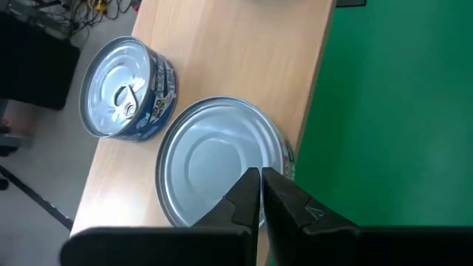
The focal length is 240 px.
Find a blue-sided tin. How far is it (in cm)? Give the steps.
Position in the image: (128, 92)
Opposite edges: (123, 139), (134, 38)
Apparent size = sqrt((134 - 123)^2 + (139 - 38)^2) = 102 px
Real size ≈ 8.3 cm
Depth = focal length * real size / apparent size = 240 * 8.3 / 102 = 19.5 cm
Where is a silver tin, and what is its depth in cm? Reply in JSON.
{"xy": [222, 140], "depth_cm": 12.5}
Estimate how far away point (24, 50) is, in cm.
179.2
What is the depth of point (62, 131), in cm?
201.0
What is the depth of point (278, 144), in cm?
11.4
